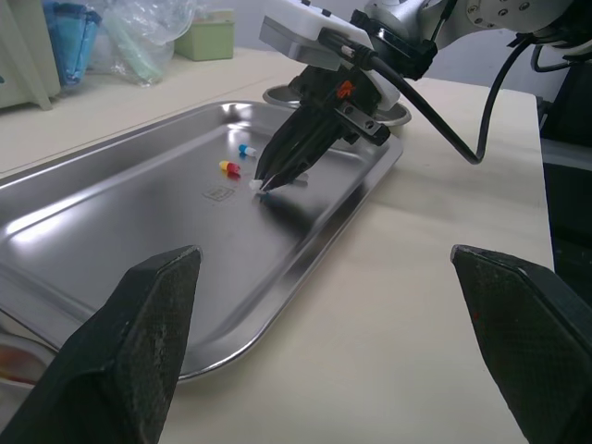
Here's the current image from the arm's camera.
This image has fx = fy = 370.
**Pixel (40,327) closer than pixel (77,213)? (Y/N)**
Y.

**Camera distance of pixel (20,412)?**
Close to 5.2 centimeters.

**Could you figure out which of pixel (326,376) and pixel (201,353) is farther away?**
That would be pixel (326,376).

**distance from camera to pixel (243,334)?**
Its depth is about 14.8 centimeters.

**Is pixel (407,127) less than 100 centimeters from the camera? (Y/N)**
Y.

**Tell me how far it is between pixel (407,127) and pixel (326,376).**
That's roughly 34.4 centimeters.

